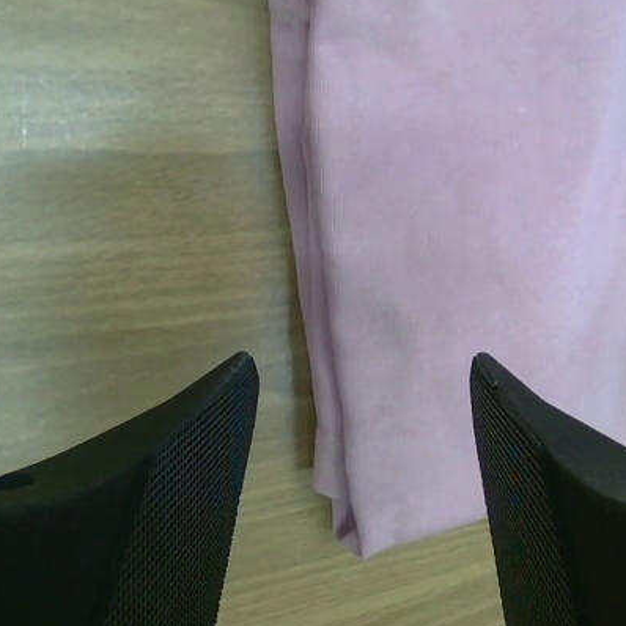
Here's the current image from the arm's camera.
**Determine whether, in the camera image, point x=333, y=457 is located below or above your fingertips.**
below

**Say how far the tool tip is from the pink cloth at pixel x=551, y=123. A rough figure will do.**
around 125 mm

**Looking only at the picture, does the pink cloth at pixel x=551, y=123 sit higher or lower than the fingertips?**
higher

